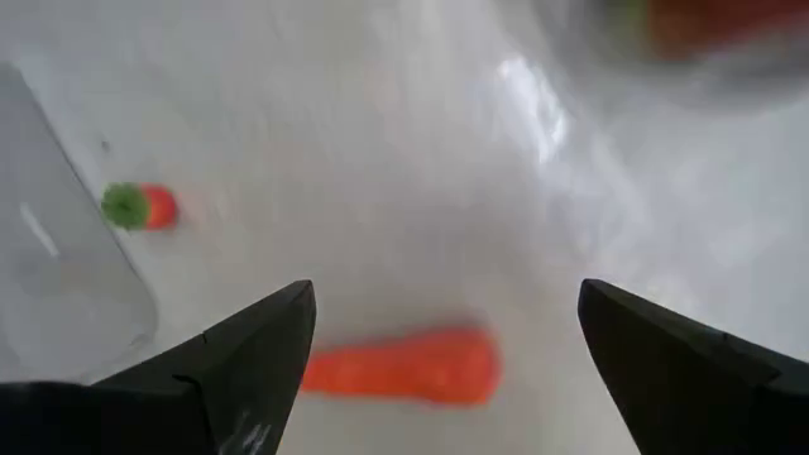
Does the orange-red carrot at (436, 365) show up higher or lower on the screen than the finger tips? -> In the 2D image, the orange-red carrot at (436, 365) appears lower than the finger tips.
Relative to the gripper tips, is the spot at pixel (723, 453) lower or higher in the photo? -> The spot at pixel (723, 453) is lower in the photo.
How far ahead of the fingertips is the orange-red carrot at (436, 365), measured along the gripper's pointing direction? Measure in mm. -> The orange-red carrot at (436, 365): 84 mm.
